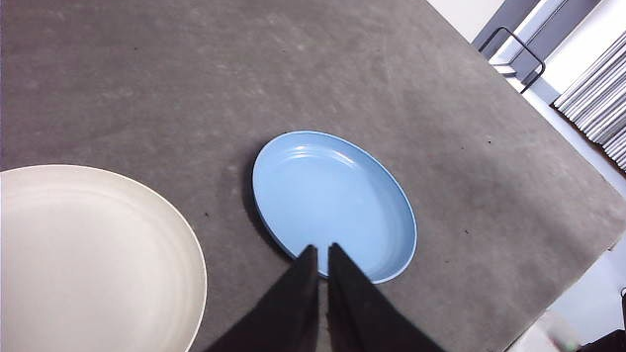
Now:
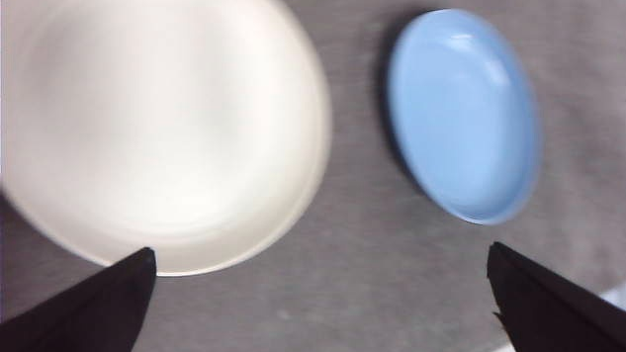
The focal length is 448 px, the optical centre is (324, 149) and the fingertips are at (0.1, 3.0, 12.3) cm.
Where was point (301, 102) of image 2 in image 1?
[179, 247]
